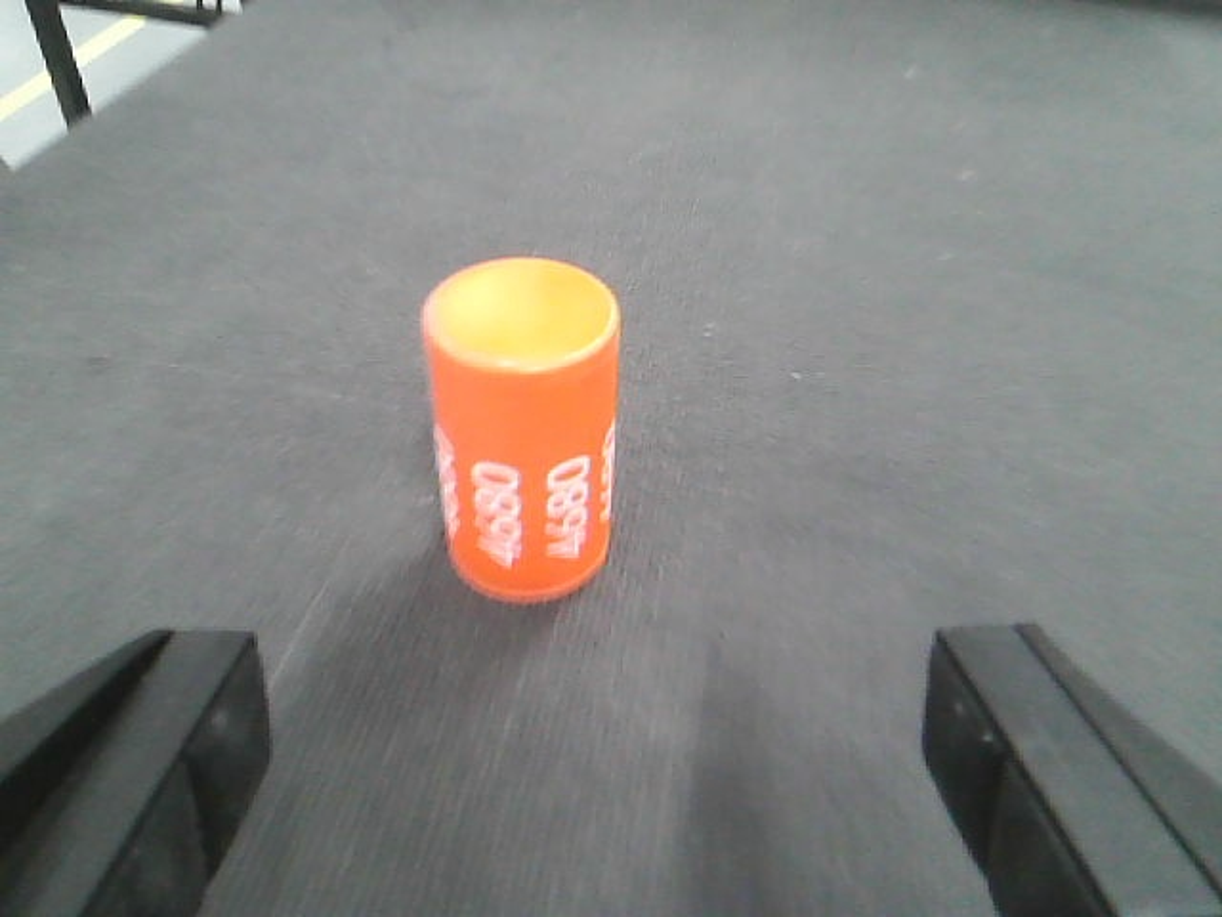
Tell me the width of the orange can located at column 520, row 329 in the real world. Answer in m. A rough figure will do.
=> 0.04
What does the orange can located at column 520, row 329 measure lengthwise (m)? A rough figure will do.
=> 0.08
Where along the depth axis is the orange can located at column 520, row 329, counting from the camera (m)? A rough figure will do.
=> 0.20
